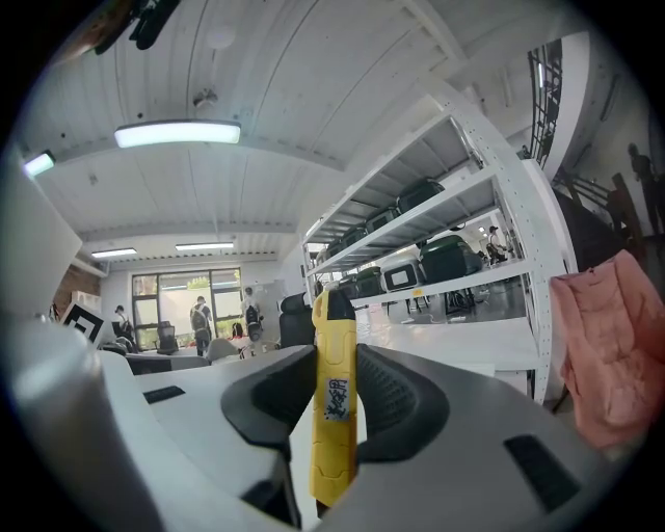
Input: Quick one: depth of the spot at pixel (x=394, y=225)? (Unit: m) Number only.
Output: 0.952
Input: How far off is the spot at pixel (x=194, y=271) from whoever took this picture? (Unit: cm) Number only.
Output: 405.3
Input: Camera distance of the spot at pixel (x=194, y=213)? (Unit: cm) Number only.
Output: 240.5
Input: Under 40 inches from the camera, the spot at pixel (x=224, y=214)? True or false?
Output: False.
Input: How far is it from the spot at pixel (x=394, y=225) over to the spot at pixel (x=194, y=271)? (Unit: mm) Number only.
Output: 5735
